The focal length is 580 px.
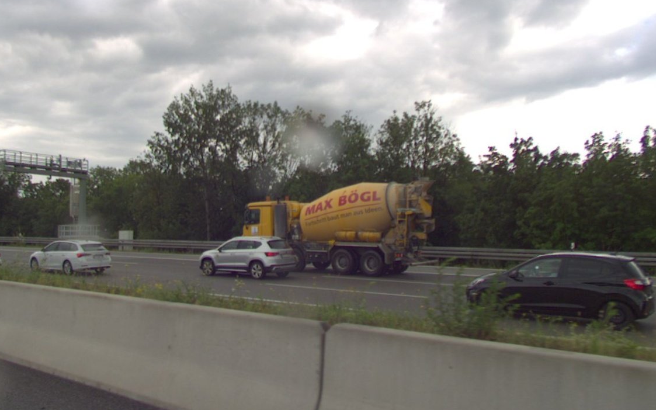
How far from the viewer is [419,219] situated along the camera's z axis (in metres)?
23.4

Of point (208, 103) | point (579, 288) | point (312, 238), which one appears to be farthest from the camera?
point (208, 103)

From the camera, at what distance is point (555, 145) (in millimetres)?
63140

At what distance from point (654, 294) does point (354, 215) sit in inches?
515

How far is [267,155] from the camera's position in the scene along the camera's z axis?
6817 centimetres

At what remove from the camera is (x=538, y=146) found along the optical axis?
212 ft

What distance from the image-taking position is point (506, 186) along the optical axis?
64.6m

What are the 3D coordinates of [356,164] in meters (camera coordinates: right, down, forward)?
(2.88, -4.30, 66.10)

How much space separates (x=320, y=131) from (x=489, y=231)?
832 inches

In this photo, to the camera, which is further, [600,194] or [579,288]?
[600,194]

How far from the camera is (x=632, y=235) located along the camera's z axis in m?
57.5

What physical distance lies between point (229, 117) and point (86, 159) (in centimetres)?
2091

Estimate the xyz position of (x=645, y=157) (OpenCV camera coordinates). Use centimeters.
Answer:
(2563, -373, 5258)

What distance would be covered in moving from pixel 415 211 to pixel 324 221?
3.91 m

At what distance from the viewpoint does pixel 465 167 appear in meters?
78.7

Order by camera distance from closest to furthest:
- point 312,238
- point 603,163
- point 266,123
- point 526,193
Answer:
point 312,238, point 603,163, point 526,193, point 266,123

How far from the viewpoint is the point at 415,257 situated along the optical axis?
23.3 m

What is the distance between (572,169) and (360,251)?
40.7 metres

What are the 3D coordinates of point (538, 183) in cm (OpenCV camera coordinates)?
(1943, -196, 5853)

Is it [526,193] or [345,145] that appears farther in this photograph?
[345,145]

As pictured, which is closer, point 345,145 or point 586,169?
point 586,169

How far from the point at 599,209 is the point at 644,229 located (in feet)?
13.0

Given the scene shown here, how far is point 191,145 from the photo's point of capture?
70714mm
